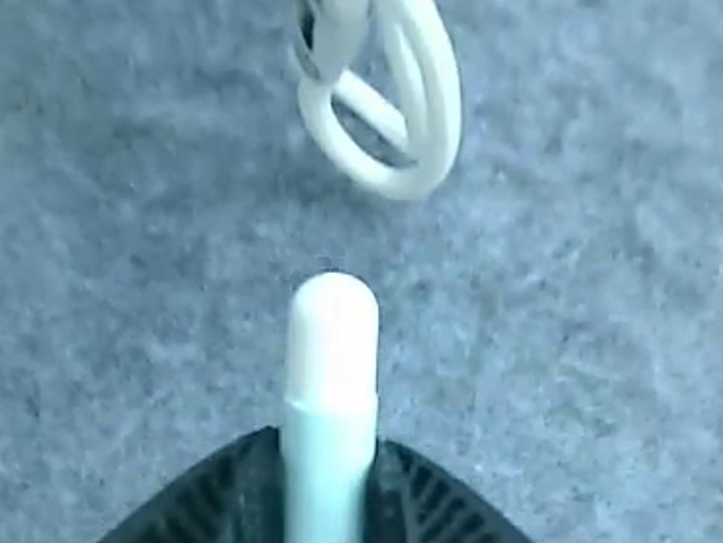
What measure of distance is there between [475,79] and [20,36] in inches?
4.04

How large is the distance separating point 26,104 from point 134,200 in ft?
0.11

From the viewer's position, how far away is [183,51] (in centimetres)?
20.1

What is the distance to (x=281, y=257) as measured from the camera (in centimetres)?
19.4

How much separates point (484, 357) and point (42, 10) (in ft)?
0.41

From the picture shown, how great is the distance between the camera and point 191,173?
197mm

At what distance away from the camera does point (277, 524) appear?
0.12 meters

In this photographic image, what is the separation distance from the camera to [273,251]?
0.19 meters

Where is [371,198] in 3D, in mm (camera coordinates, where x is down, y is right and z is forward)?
(-16, 2, 196)

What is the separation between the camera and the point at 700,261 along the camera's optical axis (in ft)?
0.63

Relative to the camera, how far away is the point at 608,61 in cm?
20.1

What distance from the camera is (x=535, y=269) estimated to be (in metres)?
0.19

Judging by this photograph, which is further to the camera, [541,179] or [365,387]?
[541,179]

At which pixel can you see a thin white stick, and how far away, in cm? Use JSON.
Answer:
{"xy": [330, 351], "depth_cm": 11.5}

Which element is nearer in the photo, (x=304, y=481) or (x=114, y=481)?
(x=304, y=481)

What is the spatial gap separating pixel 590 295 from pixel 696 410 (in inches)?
1.31

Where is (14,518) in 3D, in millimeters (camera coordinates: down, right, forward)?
(52, -72, 186)
